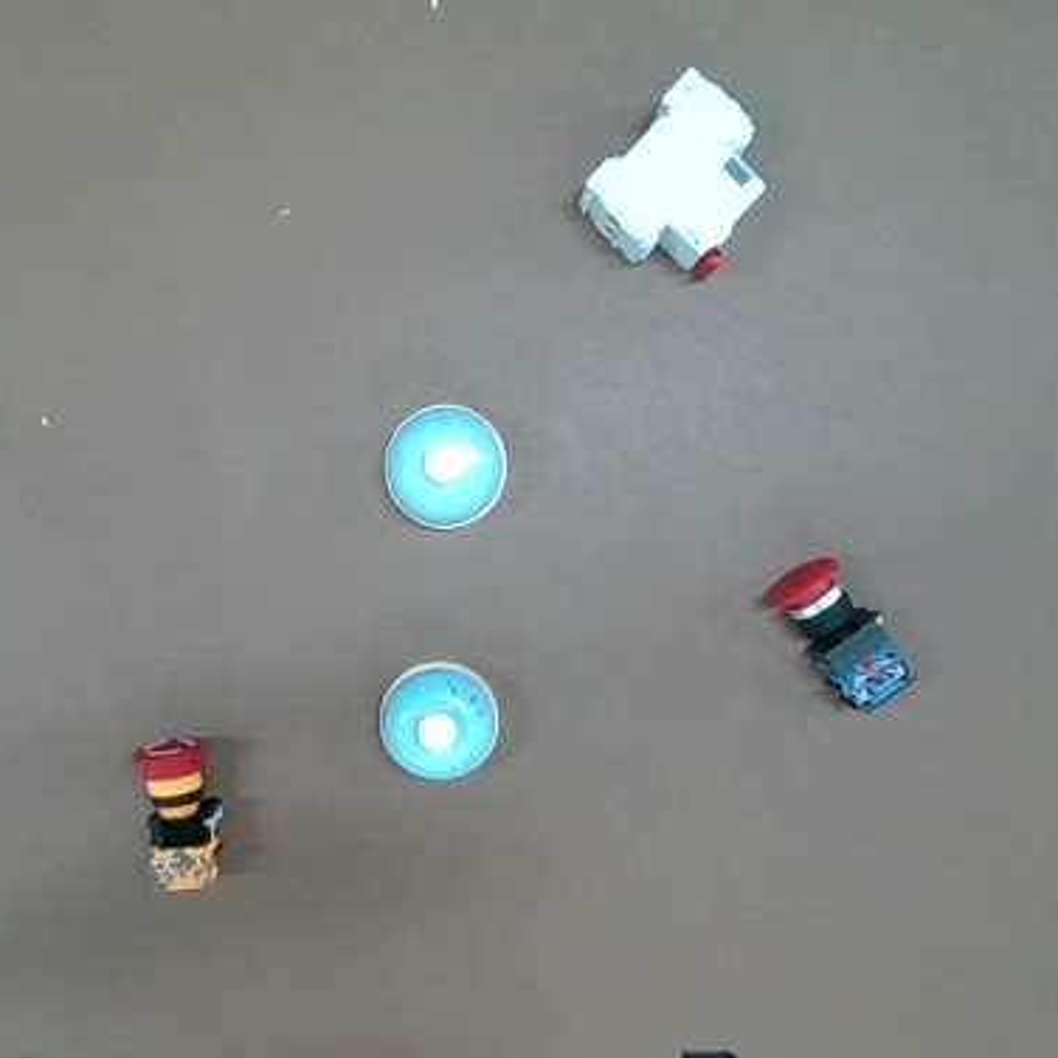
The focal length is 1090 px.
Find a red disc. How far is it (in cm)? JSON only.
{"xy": [808, 578], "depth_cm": 55.9}
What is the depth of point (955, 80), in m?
0.544
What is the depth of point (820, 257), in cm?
55.8
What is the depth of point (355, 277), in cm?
56.5
